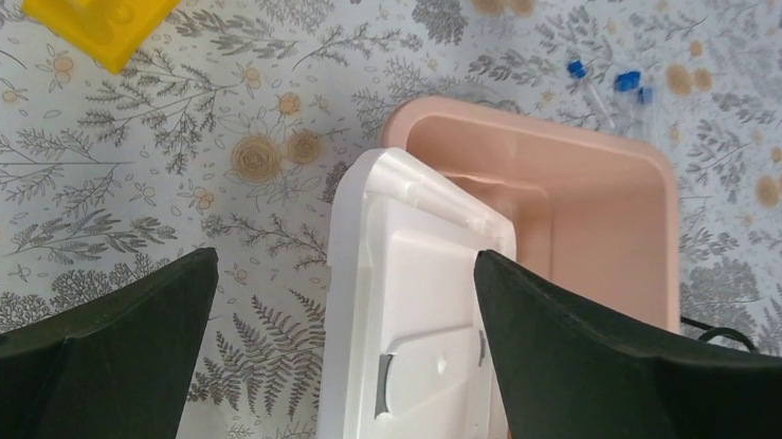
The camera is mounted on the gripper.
Is the lid left or right of the robot hand?
right
Distance of the lid from the lens (cm)?
24.4cm
